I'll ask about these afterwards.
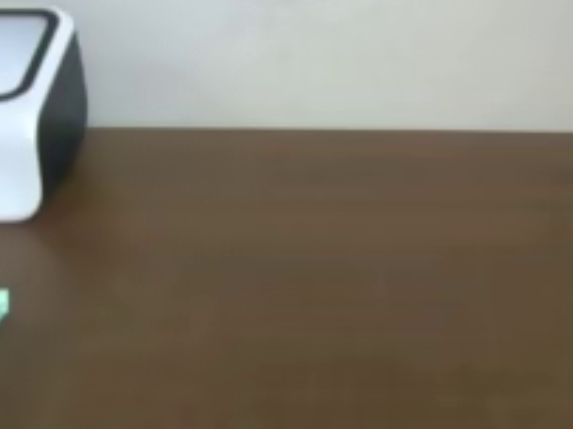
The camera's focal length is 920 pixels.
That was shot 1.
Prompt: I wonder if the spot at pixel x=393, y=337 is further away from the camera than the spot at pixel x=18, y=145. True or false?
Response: False.

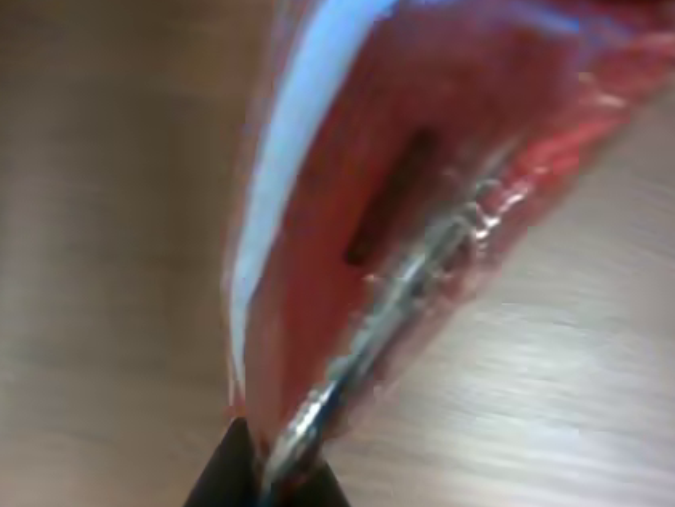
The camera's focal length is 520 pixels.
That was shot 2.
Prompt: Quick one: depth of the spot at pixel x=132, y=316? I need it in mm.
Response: It's 162 millimeters away.

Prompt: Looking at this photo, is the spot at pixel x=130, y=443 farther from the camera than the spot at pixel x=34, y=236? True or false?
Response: True.

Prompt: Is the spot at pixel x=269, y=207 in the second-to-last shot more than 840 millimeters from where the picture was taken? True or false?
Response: False.

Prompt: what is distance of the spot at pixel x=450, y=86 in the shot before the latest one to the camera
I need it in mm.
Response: 615 millimeters, roughly.

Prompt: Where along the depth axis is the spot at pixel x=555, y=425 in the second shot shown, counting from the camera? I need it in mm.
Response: It's roughly 193 millimeters from the lens.

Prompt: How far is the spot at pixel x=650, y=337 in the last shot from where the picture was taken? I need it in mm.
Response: About 180 millimeters from the camera.

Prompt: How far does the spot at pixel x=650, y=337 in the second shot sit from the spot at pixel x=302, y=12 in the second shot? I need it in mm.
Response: The distance is about 147 millimeters.

